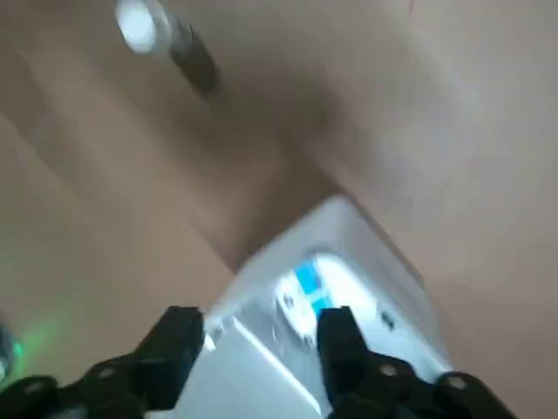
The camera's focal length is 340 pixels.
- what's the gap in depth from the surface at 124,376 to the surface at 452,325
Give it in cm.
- 23.7 cm.
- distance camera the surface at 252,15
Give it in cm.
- 27.2 cm.
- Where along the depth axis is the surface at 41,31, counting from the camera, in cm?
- 32.1 cm.
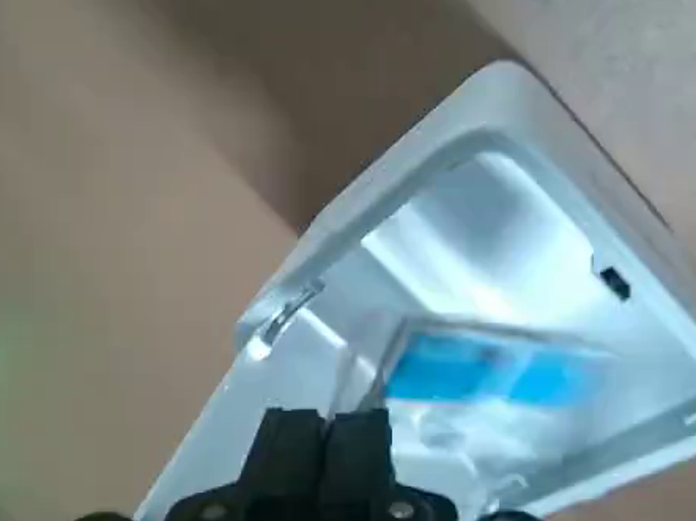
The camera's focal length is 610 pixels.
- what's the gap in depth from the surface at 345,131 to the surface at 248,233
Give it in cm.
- 4.9 cm.
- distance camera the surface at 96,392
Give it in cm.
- 48.0 cm.
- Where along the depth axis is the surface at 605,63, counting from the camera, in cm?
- 26.6 cm.
